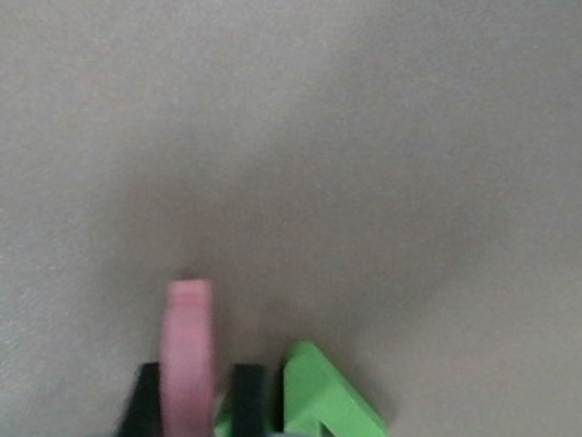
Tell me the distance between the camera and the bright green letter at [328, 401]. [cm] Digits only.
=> 16
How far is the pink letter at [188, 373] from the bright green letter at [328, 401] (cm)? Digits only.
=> 3
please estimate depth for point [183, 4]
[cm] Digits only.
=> 15
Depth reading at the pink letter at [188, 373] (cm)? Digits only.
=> 14
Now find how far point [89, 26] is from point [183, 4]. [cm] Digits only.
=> 2
